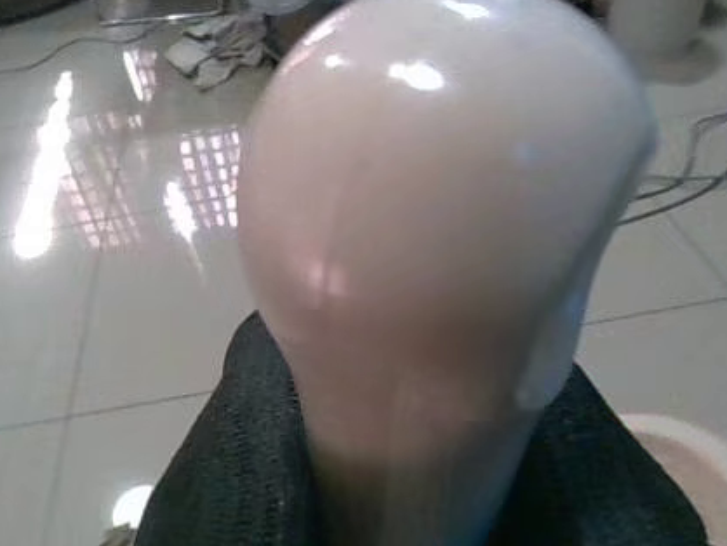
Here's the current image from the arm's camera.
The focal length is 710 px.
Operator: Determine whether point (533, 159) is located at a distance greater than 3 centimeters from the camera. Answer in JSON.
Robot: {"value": true}
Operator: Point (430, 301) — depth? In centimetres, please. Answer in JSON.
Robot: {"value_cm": 7.0}
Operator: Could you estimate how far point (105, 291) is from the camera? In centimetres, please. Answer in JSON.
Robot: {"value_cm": 119.4}
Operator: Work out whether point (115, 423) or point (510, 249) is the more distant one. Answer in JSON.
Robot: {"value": "point (115, 423)"}
